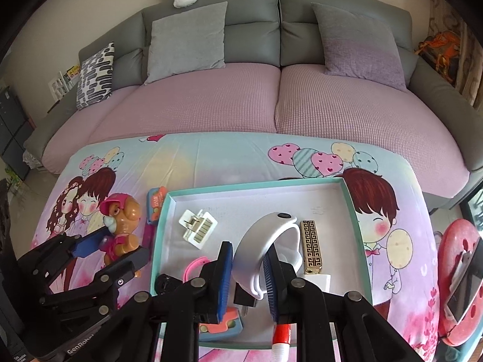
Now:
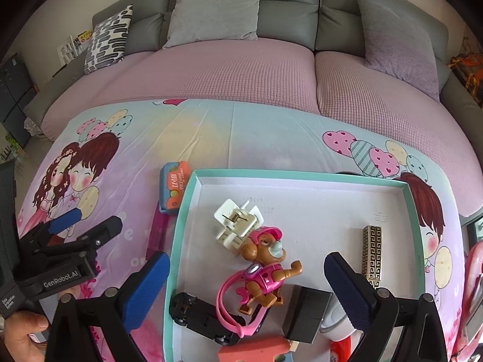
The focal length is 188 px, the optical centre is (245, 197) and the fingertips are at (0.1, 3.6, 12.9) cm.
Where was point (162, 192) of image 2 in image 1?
[148, 210]
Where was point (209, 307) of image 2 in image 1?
[179, 282]
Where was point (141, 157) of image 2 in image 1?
[133, 186]
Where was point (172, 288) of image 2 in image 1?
[156, 273]
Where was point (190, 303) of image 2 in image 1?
[167, 281]
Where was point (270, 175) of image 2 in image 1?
[223, 189]
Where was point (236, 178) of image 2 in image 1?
[198, 194]
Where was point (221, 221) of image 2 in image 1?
[184, 225]
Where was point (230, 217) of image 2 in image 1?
[189, 221]
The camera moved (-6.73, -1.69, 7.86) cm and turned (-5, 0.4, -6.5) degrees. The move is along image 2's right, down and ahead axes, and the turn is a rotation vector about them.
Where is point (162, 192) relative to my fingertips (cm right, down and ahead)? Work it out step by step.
Same point in image 1: (148, 210)
Lens distortion: too large to triangulate
Depth ≈ 21.0 cm
Right of the camera ≈ -10.0 cm
Down from the camera ≈ -0.6 cm
From the fingertips = (right, down, depth) - fingertips = (-10.0, -0.6, 21.0) - (0.1, 3.6, 12.9) = (-10.1, -4.2, 8.1) cm
Between the fingers? no
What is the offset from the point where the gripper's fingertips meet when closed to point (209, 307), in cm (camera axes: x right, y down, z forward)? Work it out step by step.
Same point in image 1: (179, 282)
Lens distortion: noticeable, but triangulation still works here
Without the rotation = (179, 282) rotated by (5, -0.4, 6.5) degrees = (172, 255)
Parallax in y = 255 - 307 = -52 px
Pixels from centre = 255 - 197 = 58 px
Depth = (focal length × move down - pixels from centre × move ahead) / parallax = (188 × (-1.69) - 58 × 7.86) / (-52) = (-317.72 - 455.88) / (-52) = -773.6 / (-52) = 14.9 cm
Right of the camera ≈ -3.3 cm
Down from the camera ≈ 10.1 cm
From the fingertips = (right, down, depth) - fingertips = (-3.3, 10.1, 14.9) - (0.1, 3.6, 12.9) = (-3.4, 6.5, 2.0) cm
Between the fingers? no
